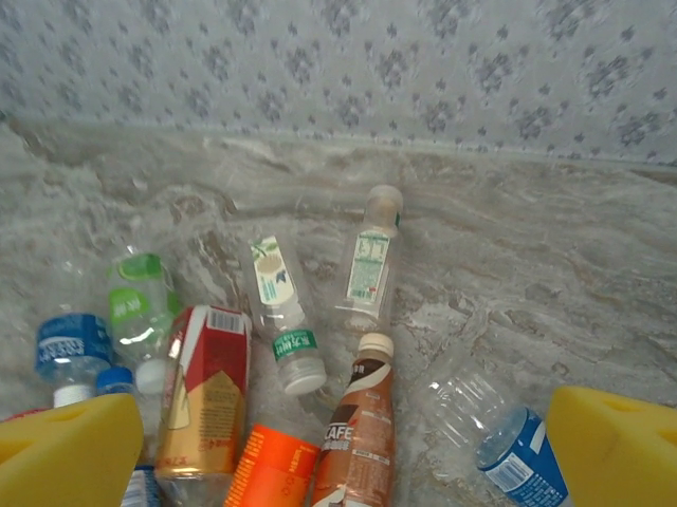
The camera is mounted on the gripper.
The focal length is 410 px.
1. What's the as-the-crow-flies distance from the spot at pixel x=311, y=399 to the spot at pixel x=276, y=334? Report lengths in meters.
0.071 metres
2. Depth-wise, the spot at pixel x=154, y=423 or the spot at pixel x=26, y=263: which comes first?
the spot at pixel x=154, y=423
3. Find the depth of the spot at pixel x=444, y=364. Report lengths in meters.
0.389 metres
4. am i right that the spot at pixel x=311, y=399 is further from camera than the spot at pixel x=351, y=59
no
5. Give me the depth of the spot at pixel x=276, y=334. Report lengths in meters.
0.375 metres
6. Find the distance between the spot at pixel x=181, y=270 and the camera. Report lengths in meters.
0.483 metres
